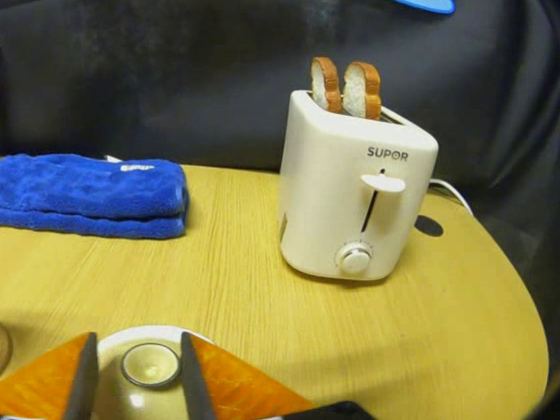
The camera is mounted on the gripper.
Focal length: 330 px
Query: How far does pixel x=85, y=54 lie from the point of view of this shot in meters?
Result: 0.408 metres
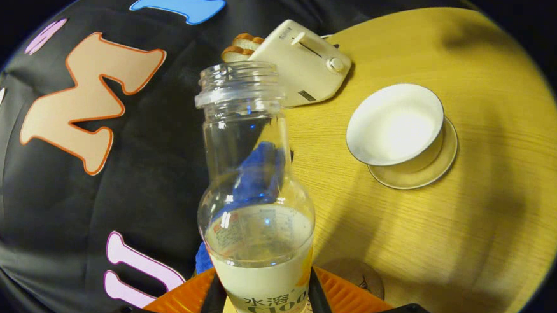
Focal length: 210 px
Query: How far does pixel x=279, y=214 lie from the point of view of this shot in meters?
Result: 0.081 metres
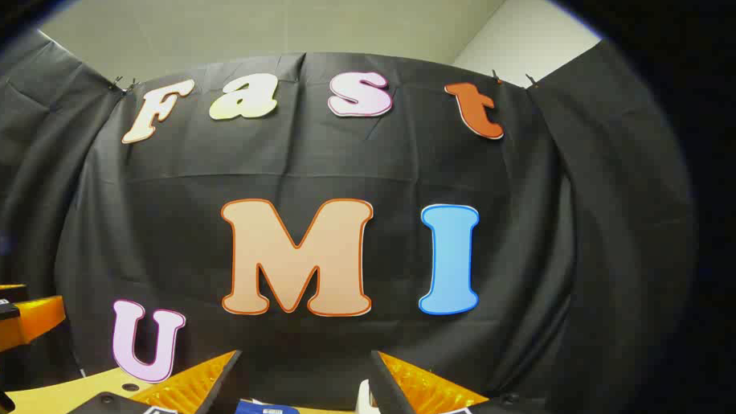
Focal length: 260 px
Query: How far does pixel x=329, y=325 lie from the point of view of this shot in meters?
Result: 0.571 metres
